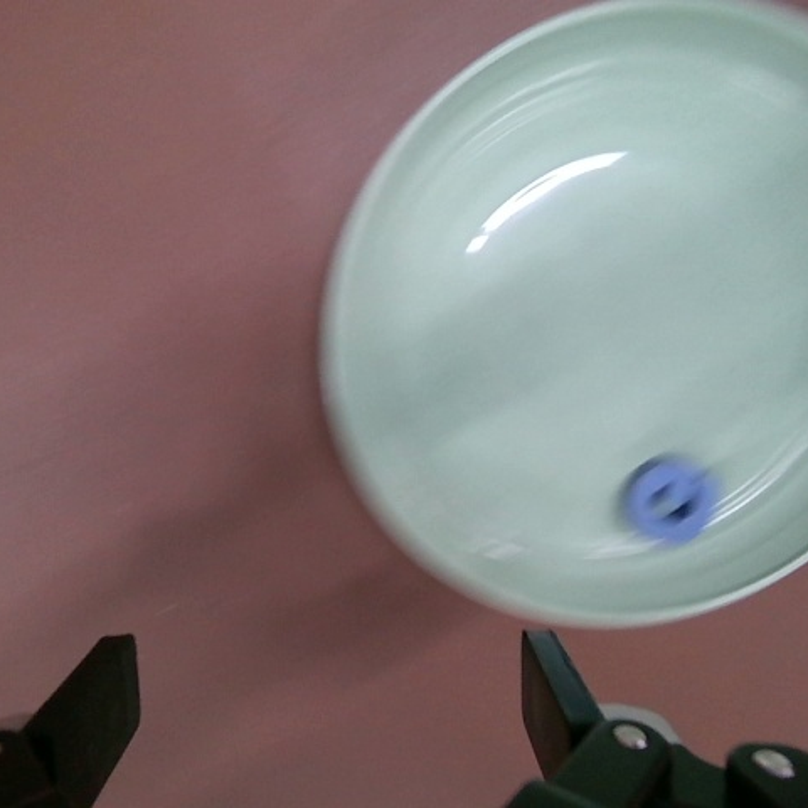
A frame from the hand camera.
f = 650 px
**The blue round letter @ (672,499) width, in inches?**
1.3 inches

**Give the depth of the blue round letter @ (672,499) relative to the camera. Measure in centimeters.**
23.2 centimeters

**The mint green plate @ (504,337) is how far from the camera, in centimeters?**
22.5 centimeters

